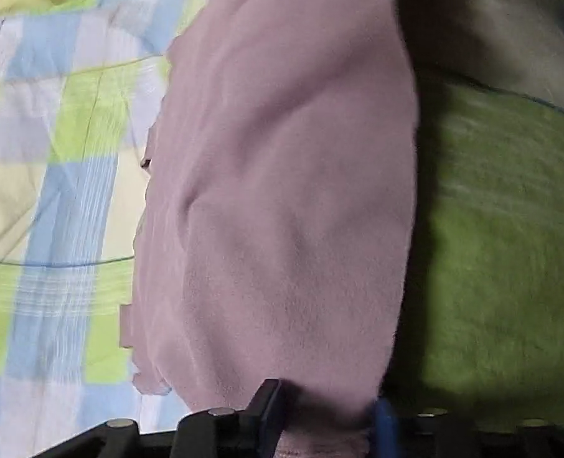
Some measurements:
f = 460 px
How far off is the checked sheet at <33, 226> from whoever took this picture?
It's about 68.3 cm away.
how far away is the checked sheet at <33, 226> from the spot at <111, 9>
It's about 42.3 cm.
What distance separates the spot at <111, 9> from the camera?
The spot at <111, 9> sits about 77.2 cm away.
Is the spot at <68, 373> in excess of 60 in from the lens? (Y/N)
N
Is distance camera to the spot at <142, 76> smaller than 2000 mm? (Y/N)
Y
